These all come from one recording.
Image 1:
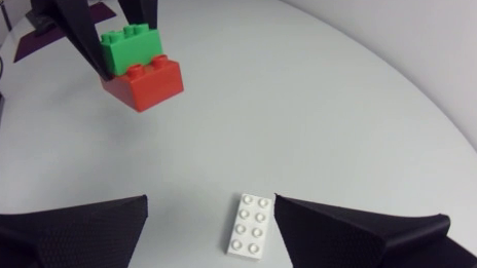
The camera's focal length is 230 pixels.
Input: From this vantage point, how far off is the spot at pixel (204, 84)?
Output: about 37.0 cm
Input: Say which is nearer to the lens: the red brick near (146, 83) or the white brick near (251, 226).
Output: the red brick
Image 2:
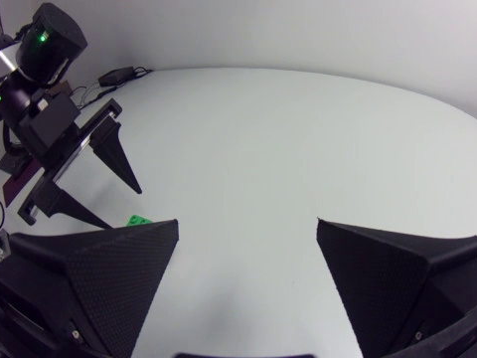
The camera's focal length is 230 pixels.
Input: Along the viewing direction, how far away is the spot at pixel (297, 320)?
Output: about 19.0 cm
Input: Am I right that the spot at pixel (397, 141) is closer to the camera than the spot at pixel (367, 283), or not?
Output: no
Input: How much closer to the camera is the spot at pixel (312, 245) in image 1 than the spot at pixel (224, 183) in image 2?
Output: 26.7 cm
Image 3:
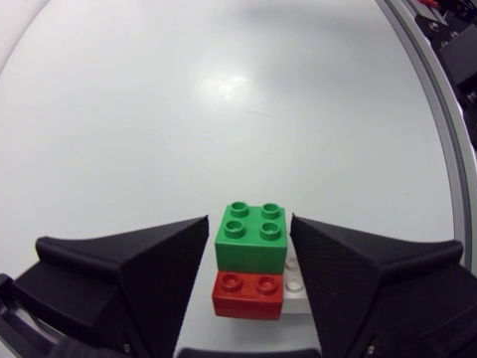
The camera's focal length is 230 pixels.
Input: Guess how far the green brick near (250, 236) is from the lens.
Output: about 12.2 cm
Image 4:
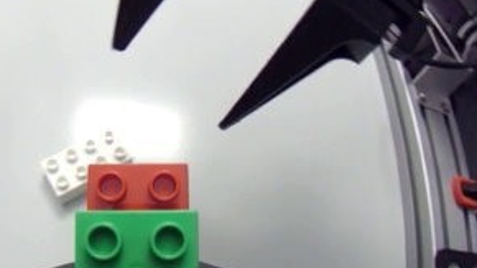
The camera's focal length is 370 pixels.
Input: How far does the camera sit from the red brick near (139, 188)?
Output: about 11.3 cm
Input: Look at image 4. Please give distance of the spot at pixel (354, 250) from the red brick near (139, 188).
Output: about 25.0 cm
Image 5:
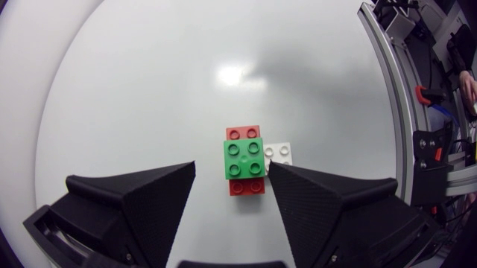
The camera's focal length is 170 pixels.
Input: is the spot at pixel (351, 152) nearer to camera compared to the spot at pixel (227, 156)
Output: no
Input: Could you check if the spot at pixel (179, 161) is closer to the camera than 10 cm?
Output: no
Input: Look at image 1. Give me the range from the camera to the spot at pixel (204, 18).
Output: about 55.9 cm
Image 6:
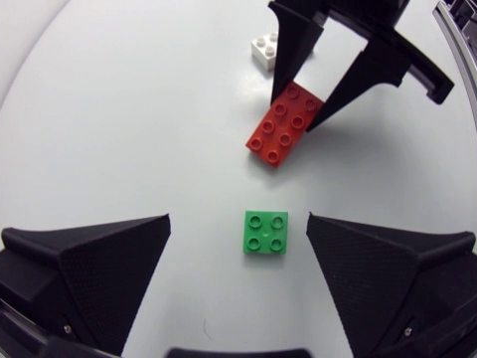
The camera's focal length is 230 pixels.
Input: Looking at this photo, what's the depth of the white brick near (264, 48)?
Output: about 19.6 cm
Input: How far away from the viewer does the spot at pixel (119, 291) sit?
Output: about 6.6 cm
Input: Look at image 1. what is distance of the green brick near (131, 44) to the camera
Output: about 11.4 cm
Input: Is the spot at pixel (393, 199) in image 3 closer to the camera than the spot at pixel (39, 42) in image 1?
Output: yes
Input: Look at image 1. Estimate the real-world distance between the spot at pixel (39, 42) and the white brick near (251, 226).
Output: about 76.4 cm
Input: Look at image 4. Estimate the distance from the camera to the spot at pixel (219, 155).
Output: about 31.2 cm
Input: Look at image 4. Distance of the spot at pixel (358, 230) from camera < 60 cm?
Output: yes
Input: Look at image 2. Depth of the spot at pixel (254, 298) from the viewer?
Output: about 21.6 cm
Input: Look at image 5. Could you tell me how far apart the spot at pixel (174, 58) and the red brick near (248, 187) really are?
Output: about 21.1 cm
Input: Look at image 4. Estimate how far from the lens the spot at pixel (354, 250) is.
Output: about 30.7 cm
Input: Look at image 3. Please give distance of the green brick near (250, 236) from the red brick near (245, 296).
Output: about 3.4 cm
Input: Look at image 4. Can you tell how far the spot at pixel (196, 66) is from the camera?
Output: about 35.5 cm
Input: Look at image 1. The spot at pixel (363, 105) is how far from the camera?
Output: about 38.6 cm
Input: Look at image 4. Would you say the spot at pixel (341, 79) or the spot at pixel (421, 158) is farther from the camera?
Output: the spot at pixel (341, 79)
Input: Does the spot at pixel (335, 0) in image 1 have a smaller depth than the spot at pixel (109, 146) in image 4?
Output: no
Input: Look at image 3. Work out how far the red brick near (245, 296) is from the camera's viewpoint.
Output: about 11.0 cm
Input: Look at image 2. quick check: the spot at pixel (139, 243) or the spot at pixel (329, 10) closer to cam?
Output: the spot at pixel (139, 243)
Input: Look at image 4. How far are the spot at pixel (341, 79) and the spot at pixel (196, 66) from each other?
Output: about 16.5 cm
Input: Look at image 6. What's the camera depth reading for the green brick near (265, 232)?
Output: about 15.9 cm
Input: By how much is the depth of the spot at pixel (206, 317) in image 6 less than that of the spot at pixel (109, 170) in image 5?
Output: 3.5 cm
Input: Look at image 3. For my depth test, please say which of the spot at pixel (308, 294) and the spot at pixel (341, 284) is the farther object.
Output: the spot at pixel (308, 294)
